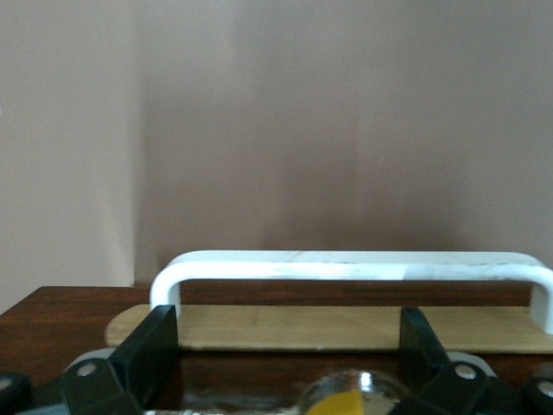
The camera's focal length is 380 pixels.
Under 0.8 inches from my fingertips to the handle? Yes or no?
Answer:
no
